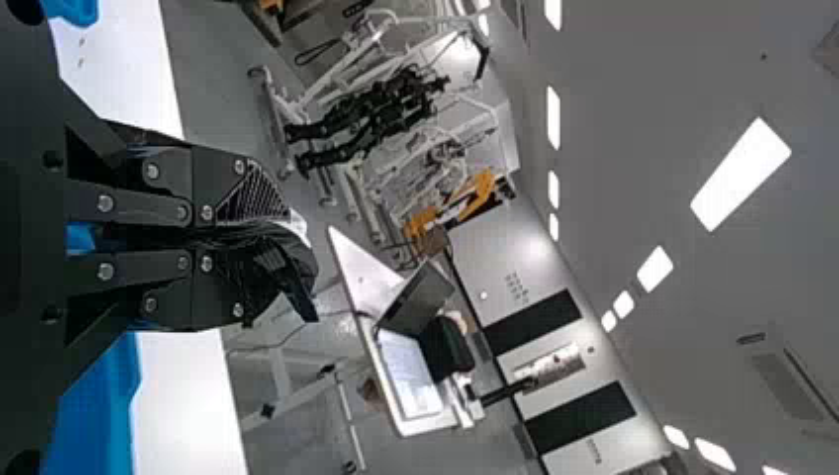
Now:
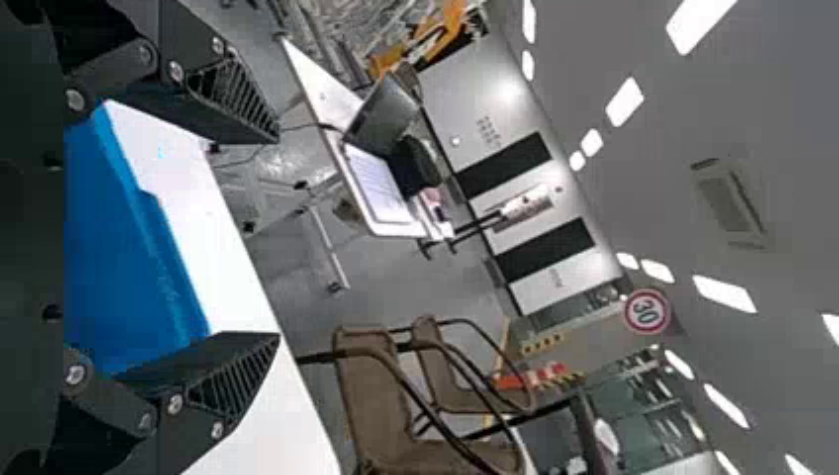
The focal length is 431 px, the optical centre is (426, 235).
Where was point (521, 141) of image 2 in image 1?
[549, 298]
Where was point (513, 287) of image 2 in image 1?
[546, 460]
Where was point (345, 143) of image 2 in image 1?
[378, 329]
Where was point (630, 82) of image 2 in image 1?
[658, 250]
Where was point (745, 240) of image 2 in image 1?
[819, 430]
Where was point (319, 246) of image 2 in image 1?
[338, 415]
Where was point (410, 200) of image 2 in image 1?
[440, 384]
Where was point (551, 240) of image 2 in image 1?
[586, 407]
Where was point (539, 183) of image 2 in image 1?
[569, 341]
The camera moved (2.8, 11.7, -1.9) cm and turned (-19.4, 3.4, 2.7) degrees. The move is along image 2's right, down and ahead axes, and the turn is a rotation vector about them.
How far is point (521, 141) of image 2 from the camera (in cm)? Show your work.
In image 1: (549, 298)
Lens distortion: small
With the camera's turn undone = (549, 298) rotated by (19.4, -3.4, -2.7) degrees = (522, 145)
Disparity in y = 145 - 141 = 4 px, too small to triangulate
Estimated depth ≈ 818.9 cm
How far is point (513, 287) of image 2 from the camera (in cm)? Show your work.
In image 1: (546, 460)
Lens distortion: small
With the camera's turn undone = (546, 460) rotated by (19.4, -3.4, -2.7) degrees = (514, 291)
Disparity in y = 291 - 287 = 4 px, too small to triangulate
Estimated depth ≈ 915.4 cm
